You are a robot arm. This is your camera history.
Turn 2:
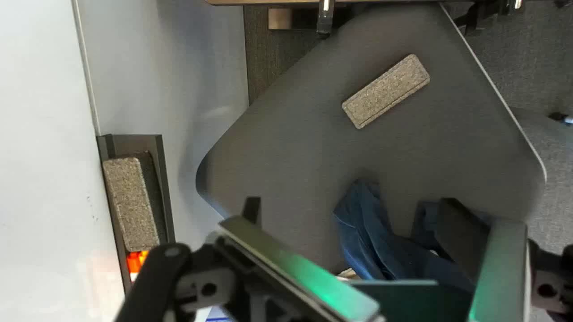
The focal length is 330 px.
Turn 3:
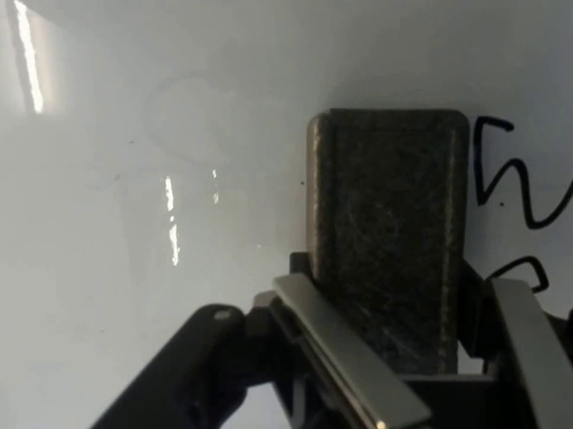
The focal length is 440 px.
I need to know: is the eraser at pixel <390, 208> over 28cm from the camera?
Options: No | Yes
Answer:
No
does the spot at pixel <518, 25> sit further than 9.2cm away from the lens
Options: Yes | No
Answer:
Yes
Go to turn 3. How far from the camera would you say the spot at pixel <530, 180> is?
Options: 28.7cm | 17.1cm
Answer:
17.1cm
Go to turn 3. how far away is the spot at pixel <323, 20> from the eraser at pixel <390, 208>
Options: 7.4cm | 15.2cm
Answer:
7.4cm
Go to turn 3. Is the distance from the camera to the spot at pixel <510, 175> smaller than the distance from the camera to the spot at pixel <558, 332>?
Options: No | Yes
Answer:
No
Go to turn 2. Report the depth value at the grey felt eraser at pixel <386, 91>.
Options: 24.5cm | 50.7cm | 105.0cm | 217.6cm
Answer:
50.7cm
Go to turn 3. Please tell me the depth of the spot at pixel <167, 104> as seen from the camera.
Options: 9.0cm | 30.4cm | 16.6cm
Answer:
16.6cm
